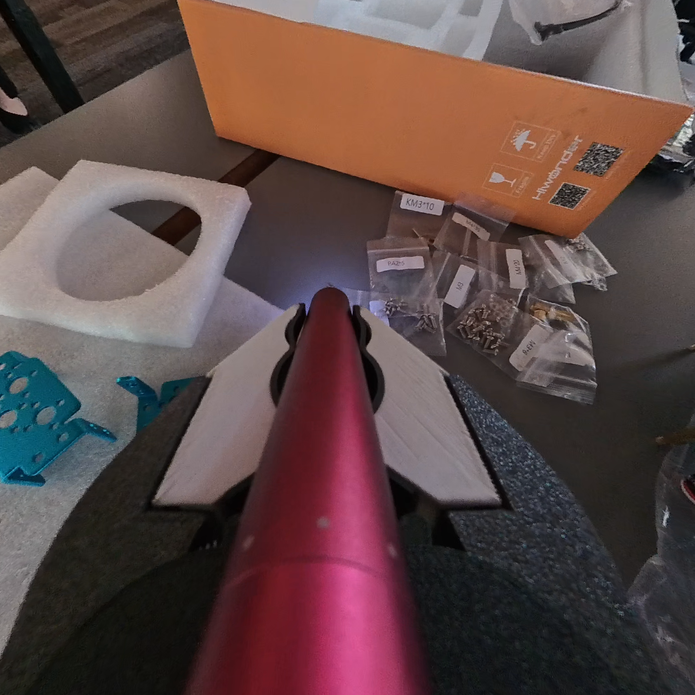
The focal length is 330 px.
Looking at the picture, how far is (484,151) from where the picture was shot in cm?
20.7

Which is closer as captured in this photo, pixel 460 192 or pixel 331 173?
pixel 460 192

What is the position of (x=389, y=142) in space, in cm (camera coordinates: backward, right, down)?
(-22.2, 2.7, -13.8)

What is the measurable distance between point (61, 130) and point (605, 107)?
377mm

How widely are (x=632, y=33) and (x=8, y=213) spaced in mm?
444

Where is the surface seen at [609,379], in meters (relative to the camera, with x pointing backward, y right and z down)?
(-0.198, 0.148, 0.018)

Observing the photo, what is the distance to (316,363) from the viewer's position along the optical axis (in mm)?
87

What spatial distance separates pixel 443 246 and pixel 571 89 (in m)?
0.096

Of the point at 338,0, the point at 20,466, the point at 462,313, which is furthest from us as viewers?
the point at 338,0

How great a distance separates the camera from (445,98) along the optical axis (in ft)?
0.624

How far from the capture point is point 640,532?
0.164 m

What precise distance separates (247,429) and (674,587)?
0.661 feet

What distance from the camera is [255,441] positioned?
74 millimetres

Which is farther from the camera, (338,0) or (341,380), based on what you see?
(338,0)

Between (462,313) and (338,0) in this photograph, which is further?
(338,0)

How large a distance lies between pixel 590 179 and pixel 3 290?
33.3cm

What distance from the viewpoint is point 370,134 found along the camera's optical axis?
22.2 centimetres

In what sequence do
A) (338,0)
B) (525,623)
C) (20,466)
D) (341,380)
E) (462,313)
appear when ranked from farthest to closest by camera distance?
(338,0) > (462,313) > (20,466) > (341,380) > (525,623)

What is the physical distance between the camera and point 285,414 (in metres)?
0.071

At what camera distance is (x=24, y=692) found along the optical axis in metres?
0.040

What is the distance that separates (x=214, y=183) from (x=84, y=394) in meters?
0.149

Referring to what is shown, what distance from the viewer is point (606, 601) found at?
0.053m

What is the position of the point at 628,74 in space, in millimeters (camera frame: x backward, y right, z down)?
(-214, 175, -172)
